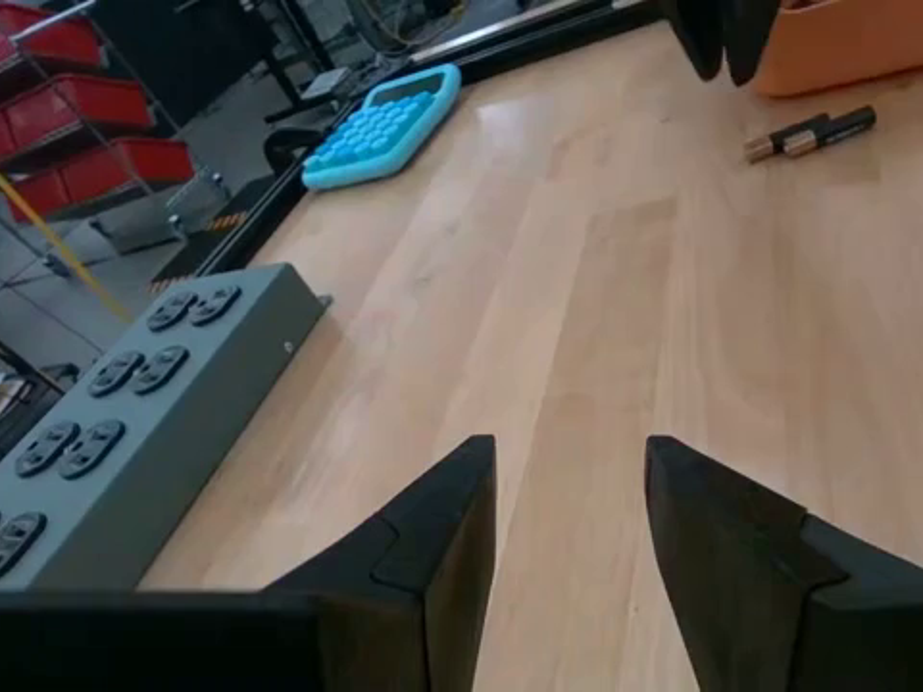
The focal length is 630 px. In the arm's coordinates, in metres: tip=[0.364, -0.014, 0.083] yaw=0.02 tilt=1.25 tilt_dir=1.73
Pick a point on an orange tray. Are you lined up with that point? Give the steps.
Orange tray: pixel (845, 41)
Where the gripper would land if lowered straight down: (699, 677)
Offset right in the picture ≈ 0.143 m
Offset up in the picture ≈ 0.276 m
Picture right, in the arm's axes = (cos(yaw), sin(yaw)) = (cos(0.02), sin(0.02)) = (1.000, 0.020)
Picture up, in the arm's axes = (-sin(yaw), cos(yaw)) = (-0.020, 1.000)
Move = offset right · picture right + offset up · picture up = 0.143 · (1.000, 0.020) + 0.276 · (-0.020, 1.000) = (0.137, 0.279) m
Goal = tip + move = (0.364, -0.014) + (0.137, 0.279) = (0.501, 0.265) m
Distance to move = √(0.137² + 0.279²) = 0.311 m
Lined up (within 0.02 m)? 0.311 ≥ 0.02, so no
